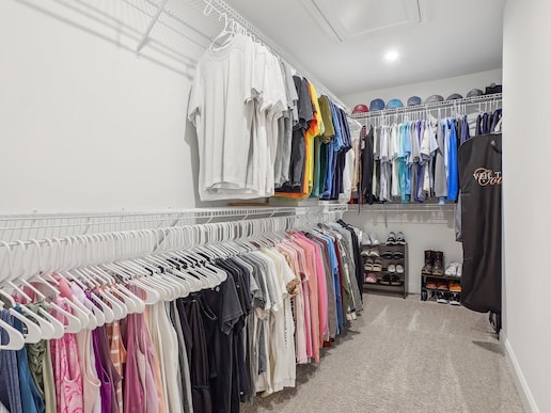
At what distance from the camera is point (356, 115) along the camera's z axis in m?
4.59

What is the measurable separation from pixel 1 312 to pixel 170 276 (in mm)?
588

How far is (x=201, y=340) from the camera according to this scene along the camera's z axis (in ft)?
5.07

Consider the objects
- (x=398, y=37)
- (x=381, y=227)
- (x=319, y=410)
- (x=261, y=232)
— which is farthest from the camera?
(x=381, y=227)

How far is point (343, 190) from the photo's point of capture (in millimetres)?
3126

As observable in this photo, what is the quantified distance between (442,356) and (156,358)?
7.53 feet

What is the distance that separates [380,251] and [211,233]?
3.02m

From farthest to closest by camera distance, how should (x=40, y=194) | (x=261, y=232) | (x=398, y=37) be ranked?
(x=398, y=37) → (x=261, y=232) → (x=40, y=194)

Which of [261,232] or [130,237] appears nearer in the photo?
[130,237]

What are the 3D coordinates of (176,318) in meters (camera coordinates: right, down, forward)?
(-0.44, 0.50, 1.46)

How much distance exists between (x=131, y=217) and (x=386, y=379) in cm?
203

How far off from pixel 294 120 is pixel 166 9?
1.12m

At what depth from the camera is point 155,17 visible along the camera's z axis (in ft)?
5.80

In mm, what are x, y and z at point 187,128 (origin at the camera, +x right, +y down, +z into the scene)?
(-622, -555, 2310)

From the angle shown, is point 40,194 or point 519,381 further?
point 519,381

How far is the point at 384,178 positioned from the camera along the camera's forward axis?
4.09 m

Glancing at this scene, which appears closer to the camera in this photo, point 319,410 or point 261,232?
point 319,410

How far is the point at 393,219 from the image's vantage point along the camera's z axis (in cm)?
460

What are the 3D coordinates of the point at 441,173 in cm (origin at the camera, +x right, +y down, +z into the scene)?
(193, -39, 370)

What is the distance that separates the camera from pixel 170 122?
218cm

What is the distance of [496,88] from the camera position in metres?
3.60

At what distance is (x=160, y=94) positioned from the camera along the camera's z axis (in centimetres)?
211

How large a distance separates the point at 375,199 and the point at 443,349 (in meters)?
2.02
